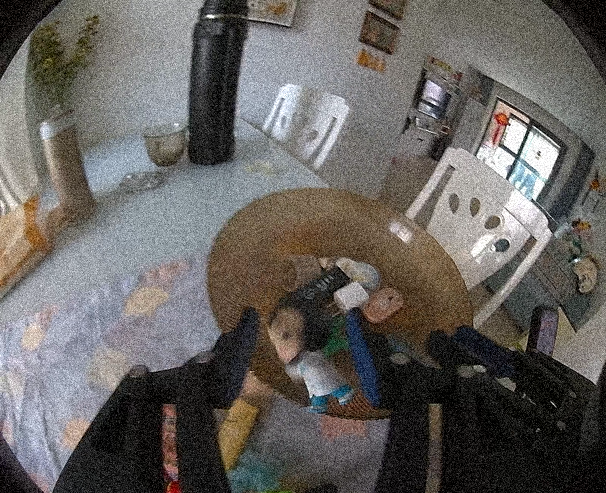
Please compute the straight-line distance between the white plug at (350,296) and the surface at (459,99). 5250 millimetres
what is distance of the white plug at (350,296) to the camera 224 millimetres
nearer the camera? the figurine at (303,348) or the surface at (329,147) the figurine at (303,348)
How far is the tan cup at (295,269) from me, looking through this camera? 238 millimetres
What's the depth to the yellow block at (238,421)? 145 millimetres
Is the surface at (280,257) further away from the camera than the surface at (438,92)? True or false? false
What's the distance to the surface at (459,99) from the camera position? 3044 millimetres
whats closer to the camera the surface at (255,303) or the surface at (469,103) the surface at (255,303)
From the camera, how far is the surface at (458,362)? 94 millimetres
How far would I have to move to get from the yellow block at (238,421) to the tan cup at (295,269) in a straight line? 156 millimetres
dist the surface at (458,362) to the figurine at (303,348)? 86 millimetres
